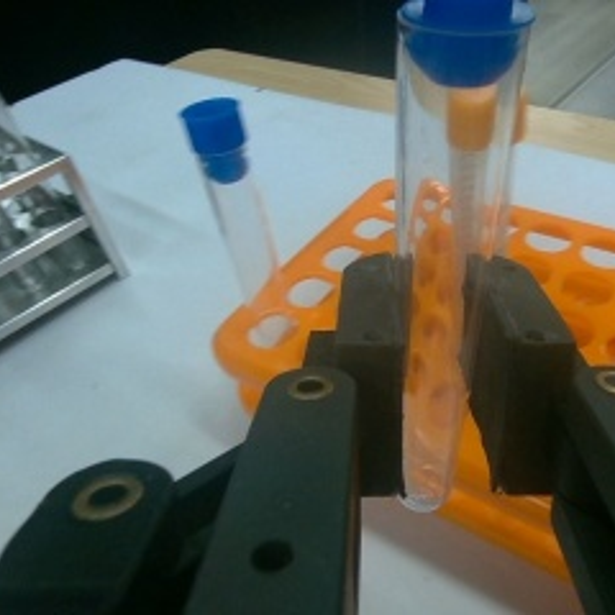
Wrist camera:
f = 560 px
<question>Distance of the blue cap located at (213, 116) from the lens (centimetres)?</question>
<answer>The depth is 15cm.</answer>
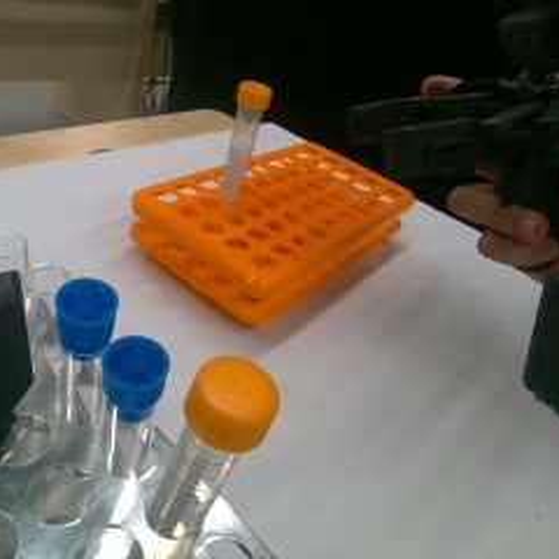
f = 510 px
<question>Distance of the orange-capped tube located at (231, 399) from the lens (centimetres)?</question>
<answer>The depth is 11cm.</answer>
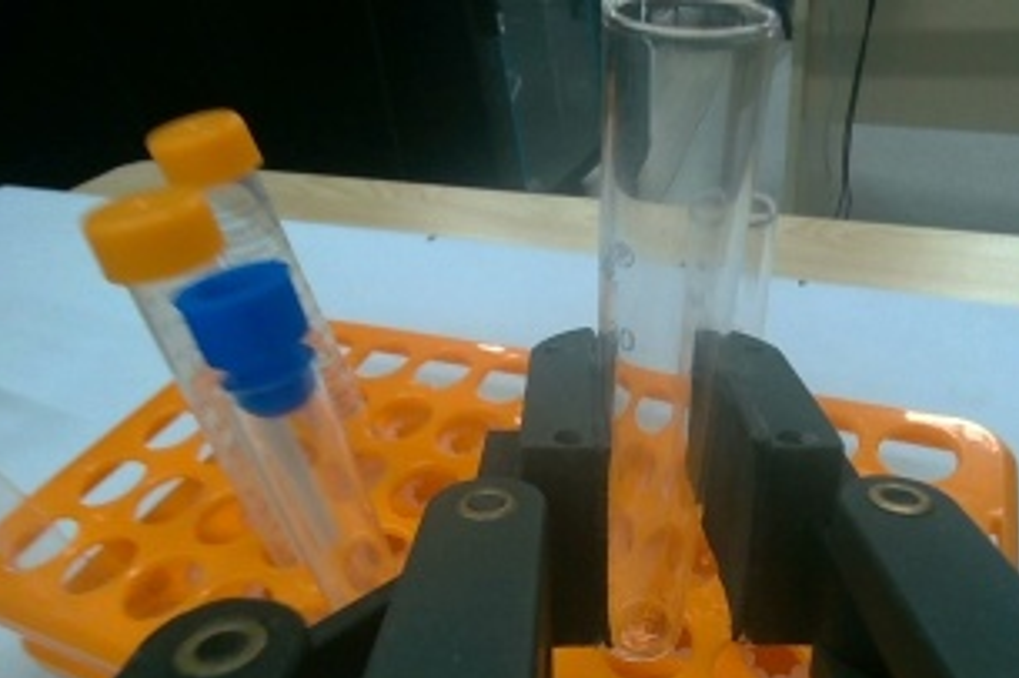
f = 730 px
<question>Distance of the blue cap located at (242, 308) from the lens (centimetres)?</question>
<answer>The depth is 10cm.</answer>
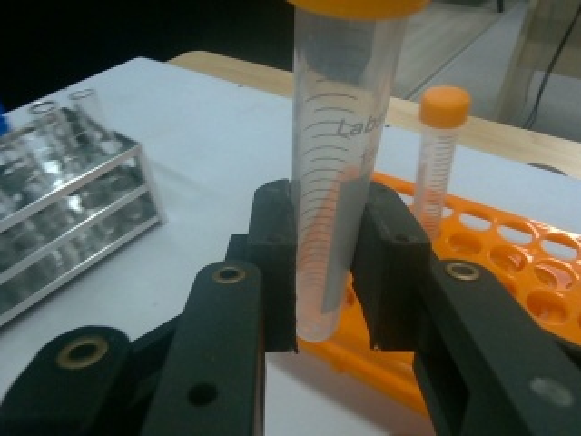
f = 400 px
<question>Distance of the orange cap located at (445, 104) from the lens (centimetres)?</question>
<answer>The depth is 17cm.</answer>
